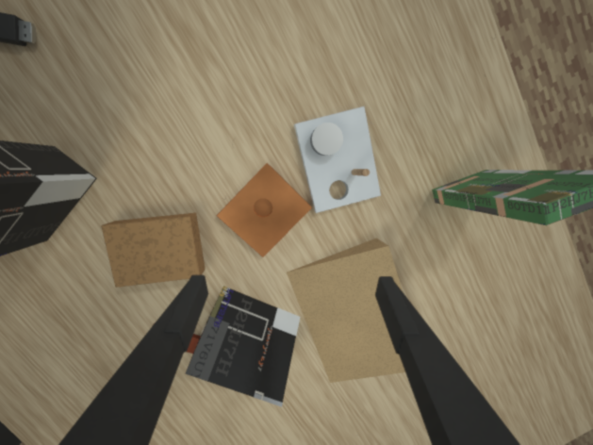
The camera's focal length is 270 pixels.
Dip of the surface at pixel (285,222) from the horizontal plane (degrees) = 0
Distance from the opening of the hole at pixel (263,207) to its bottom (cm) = 0.5
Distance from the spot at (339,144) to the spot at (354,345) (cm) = 20.3
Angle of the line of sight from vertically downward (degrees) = 13
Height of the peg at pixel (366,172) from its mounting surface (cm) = 3.1
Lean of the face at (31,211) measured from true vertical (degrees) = 0
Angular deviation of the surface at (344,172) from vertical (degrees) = 90
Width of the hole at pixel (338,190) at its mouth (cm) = 1.8
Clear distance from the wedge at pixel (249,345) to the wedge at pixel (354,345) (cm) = 0.4
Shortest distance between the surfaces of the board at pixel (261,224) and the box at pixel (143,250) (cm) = 1.9
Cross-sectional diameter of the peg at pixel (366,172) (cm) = 0.6
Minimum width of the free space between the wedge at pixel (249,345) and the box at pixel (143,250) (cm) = 2.5
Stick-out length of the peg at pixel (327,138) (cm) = 1.1
